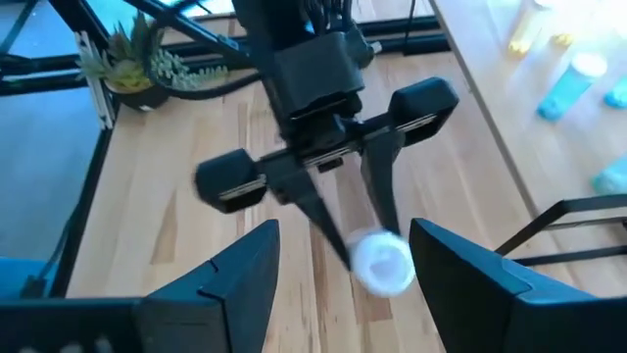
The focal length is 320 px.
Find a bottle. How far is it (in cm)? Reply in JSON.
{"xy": [586, 69], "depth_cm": 26.7}
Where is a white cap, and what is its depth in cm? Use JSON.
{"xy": [382, 263], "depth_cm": 19.2}
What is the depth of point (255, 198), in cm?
22.0
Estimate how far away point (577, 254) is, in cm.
39.2
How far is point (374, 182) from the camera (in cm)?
21.9
